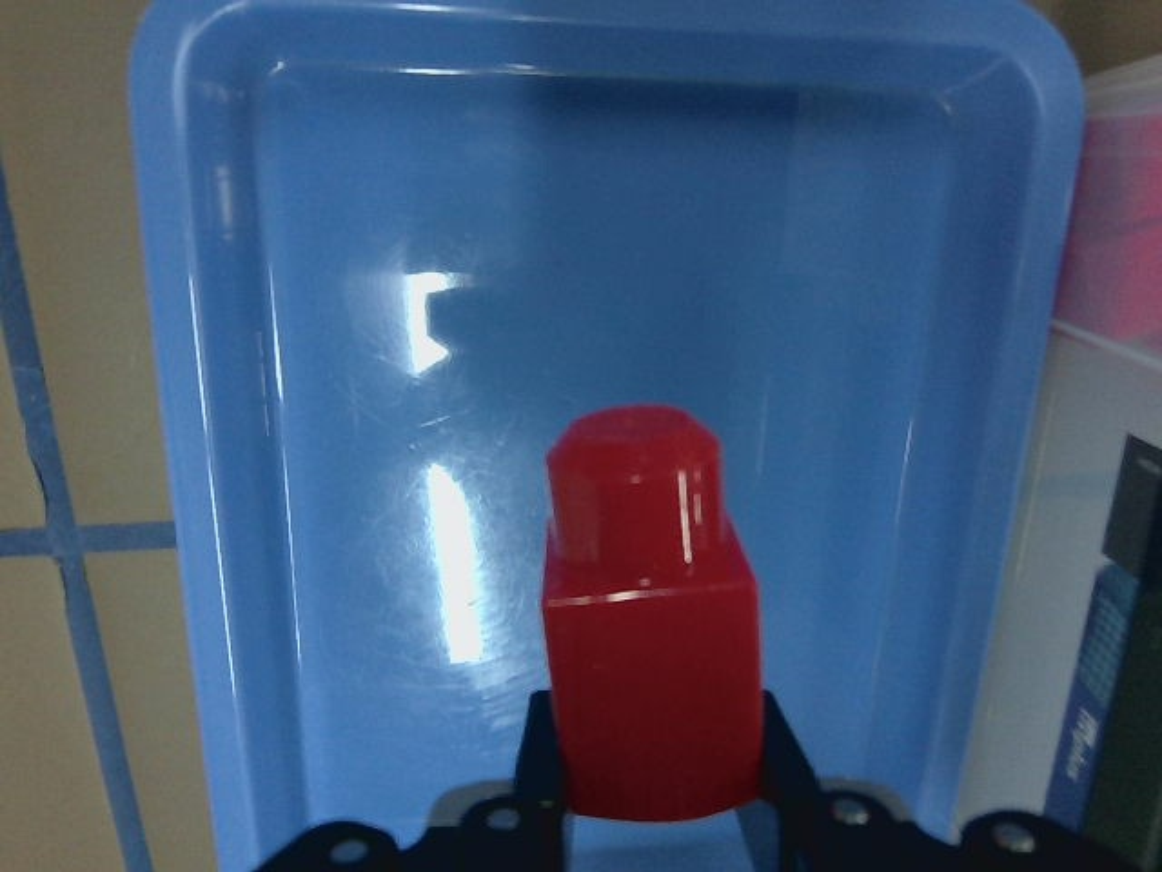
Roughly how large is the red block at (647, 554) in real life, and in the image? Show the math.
Actual size ≈ 6.2 cm
Opposite edges: (640, 408), (660, 819)
Size in pixels = √((660 - 640)² + (819 - 408)²) = 411 px
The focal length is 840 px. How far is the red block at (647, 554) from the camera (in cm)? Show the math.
Depth = focal length × actual size / size in pixels = 840 × 6.2 / 411 = 12.7 cm
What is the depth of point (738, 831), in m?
0.308
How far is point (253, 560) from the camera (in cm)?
26.3
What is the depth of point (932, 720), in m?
0.296
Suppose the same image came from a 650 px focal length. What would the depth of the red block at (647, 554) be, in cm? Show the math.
Depth = focal length × actual size / size in pixels = 650 × 6.2 / 411 = 9.8 cm
